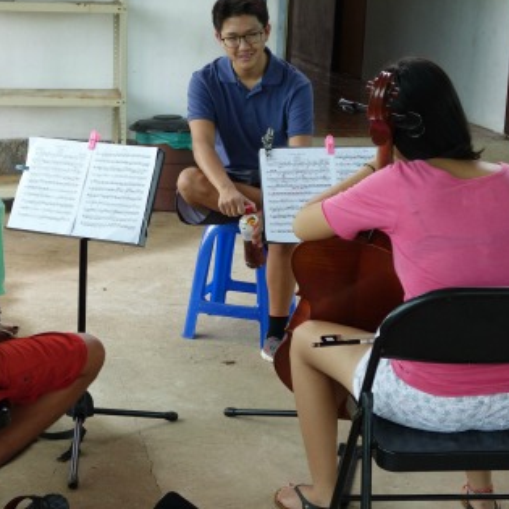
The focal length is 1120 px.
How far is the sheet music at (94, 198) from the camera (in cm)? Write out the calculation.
Opposite edges: (19, 179), (153, 197)
Physical size ~ 34.5 cm
Size in the image = sqrt((153 - 19)**2 + (197 - 179)**2) = 135 px
Depth = focal length * physical size / size in the image = 1120 * 34.5 / 135 = 286.2 cm
